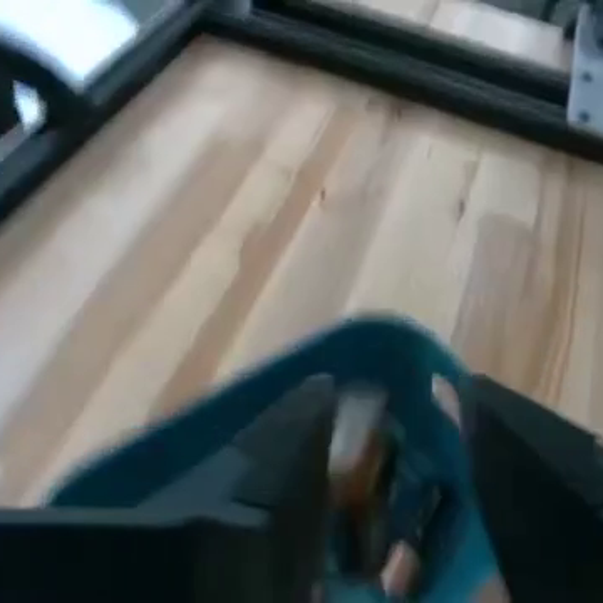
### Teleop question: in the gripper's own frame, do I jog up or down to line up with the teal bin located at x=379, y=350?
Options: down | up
down

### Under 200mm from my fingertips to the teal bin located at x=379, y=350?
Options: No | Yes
Yes

